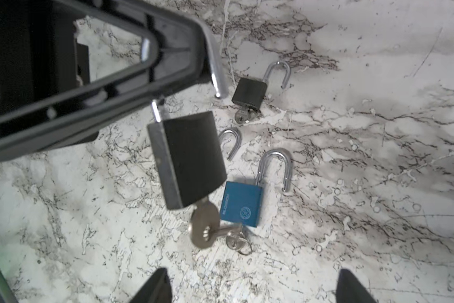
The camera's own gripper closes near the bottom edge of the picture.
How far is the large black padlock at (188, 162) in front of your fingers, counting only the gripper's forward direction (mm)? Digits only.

16

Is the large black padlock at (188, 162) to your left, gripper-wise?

Yes.

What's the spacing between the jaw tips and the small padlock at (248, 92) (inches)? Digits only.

8.5

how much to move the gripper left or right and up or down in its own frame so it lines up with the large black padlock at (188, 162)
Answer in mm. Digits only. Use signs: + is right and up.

[-21, 37]

